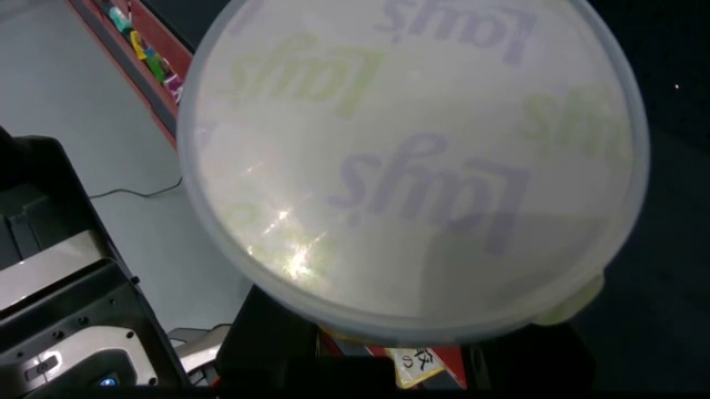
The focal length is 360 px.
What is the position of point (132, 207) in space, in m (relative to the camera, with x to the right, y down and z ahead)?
(-0.848, 0.028, 1.404)

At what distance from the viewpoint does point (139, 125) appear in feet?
4.962

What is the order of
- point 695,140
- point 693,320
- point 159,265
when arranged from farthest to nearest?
1. point 159,265
2. point 695,140
3. point 693,320

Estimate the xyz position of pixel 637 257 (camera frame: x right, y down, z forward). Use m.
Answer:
(0.221, 0.044, 0.280)

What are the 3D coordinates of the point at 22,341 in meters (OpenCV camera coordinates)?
(-0.341, 0.146, 0.379)

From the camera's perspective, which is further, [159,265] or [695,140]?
[159,265]

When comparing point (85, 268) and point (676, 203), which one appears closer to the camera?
point (676, 203)

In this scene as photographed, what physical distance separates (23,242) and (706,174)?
2.318 ft

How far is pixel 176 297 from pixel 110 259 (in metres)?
0.933

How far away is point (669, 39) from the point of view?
1.048 ft

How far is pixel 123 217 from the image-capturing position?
1.387m

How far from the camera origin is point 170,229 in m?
1.363

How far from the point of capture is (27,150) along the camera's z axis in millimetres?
474

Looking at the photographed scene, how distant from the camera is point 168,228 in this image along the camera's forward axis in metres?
1.363

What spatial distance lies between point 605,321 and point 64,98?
79.28 inches

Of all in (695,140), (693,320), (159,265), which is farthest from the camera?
(159,265)

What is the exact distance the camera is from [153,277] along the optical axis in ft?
4.209

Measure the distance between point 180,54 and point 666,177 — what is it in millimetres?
531

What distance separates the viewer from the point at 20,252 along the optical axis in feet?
1.369

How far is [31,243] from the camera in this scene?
0.422 metres

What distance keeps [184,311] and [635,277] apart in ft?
4.175

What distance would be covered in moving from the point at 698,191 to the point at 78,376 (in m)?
0.601

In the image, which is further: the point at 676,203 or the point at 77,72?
the point at 77,72
